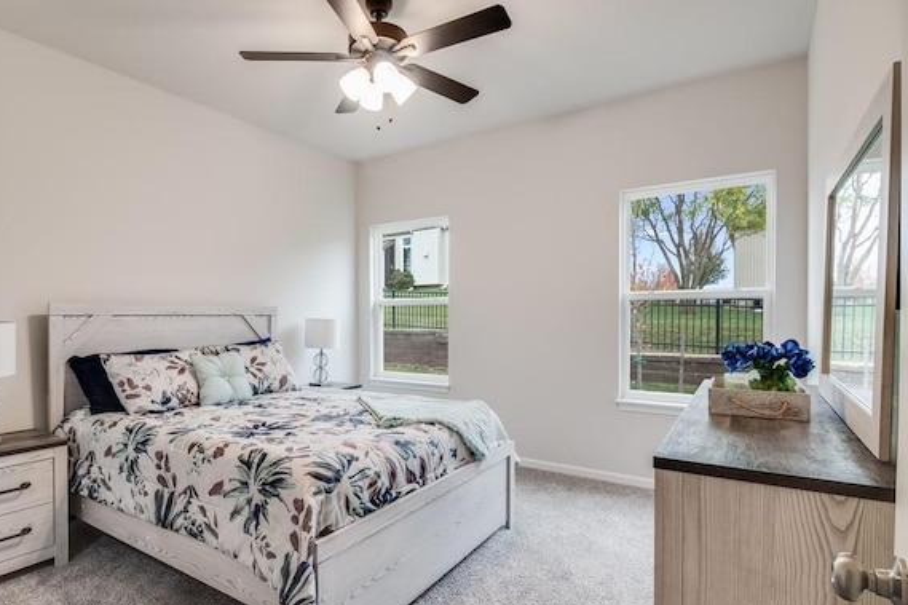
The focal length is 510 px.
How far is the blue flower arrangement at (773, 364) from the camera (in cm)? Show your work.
Endpoints: (724, 369), (814, 363)
Physical size ≈ 29.2 cm
Size in pixels = √((814 - 724)² + (369 - 363)²) = 90 px
Depth = focal length × physical size / size in pixels = 510 × 29.2 / 90 = 165.5 cm
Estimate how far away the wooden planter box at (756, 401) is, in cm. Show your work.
Endpoints: (708, 393), (810, 401)
Physical size ≈ 31.8 cm
Size in pixels = √((810 - 708)² + (401 - 393)²) = 102 px
Depth = focal length × physical size / size in pixels = 510 × 31.8 / 102 = 159.0 cm
